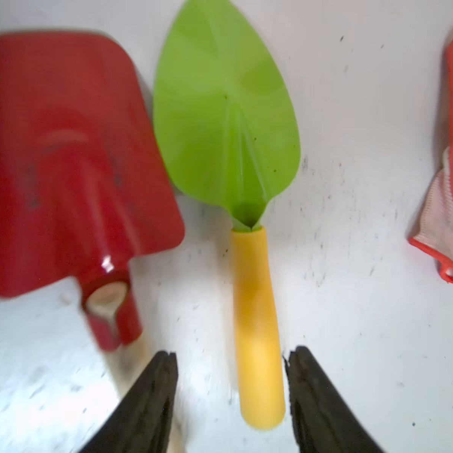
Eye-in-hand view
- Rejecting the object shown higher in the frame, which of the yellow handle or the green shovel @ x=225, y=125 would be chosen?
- the yellow handle
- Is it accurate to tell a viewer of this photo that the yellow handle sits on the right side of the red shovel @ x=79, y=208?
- yes
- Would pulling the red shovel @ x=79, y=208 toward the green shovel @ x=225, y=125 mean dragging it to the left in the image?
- no
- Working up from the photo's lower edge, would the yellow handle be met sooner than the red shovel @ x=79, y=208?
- yes
